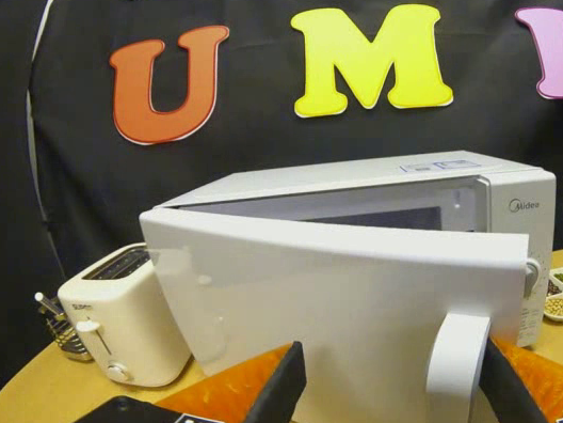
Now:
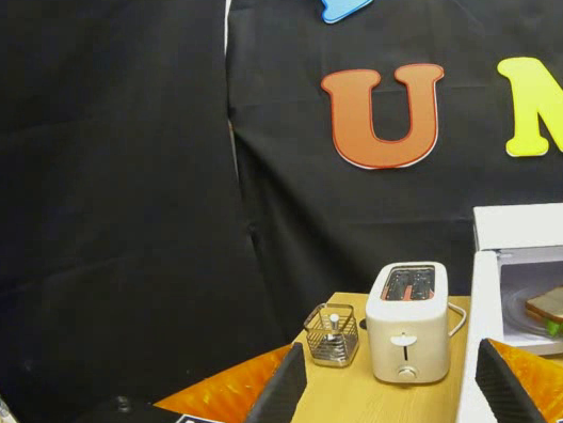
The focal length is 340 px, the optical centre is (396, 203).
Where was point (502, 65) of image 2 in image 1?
[297, 19]
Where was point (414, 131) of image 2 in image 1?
[191, 99]
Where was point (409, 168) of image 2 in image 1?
[188, 140]
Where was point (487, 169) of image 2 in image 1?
[278, 135]
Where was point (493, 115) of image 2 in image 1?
[283, 74]
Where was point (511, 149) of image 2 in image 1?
[300, 108]
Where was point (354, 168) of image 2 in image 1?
[132, 145]
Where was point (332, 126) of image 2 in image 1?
[114, 102]
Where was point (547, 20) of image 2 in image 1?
out of view
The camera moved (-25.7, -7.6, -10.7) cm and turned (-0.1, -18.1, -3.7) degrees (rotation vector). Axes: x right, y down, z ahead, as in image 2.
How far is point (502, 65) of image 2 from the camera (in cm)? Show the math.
In image 1: (297, 19)
Lens distortion: too large to triangulate
Depth by eye ≈ 77.4 cm
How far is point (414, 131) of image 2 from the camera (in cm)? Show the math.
In image 1: (191, 99)
Lens distortion: too large to triangulate
Depth by eye ≈ 81.3 cm
